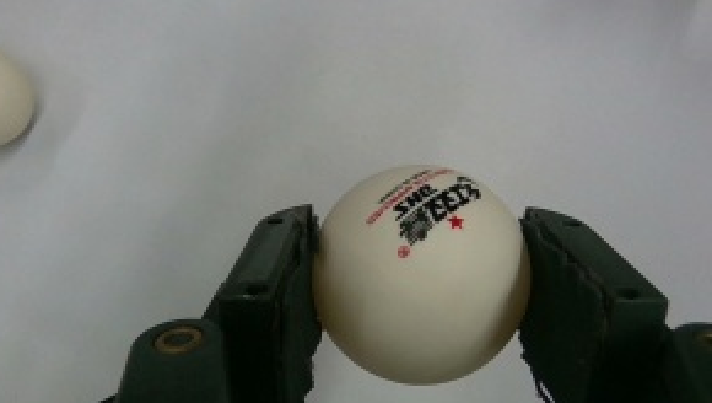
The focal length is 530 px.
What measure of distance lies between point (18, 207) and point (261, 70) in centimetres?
11.4

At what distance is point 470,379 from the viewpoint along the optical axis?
0.679 feet

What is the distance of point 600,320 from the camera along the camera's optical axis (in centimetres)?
6.2

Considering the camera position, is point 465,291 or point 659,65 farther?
point 659,65

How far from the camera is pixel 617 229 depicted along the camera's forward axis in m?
0.22

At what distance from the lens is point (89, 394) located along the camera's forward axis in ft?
0.66

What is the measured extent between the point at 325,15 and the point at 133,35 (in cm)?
8.4

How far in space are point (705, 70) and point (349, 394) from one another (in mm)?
214

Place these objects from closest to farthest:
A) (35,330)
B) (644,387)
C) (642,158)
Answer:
(644,387) → (35,330) → (642,158)

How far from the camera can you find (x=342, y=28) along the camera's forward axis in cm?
24.0

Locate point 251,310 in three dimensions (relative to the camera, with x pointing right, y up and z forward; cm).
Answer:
(-1.3, -1.4, 6.7)

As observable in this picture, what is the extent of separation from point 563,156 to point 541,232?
0.16 meters

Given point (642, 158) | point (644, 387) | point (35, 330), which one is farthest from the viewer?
point (642, 158)

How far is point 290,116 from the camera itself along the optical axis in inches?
9.05

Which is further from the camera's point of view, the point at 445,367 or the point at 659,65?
the point at 659,65

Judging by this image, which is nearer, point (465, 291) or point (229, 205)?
point (465, 291)

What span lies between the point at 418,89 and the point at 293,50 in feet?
0.19

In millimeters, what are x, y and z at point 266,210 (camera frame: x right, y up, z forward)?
(-37, -4, 220)

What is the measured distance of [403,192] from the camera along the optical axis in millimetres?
81

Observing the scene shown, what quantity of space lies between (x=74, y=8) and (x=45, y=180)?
0.08m

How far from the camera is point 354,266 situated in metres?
0.08

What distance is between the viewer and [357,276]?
0.252 ft

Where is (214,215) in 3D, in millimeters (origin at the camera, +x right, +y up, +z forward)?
(-58, -6, 219)
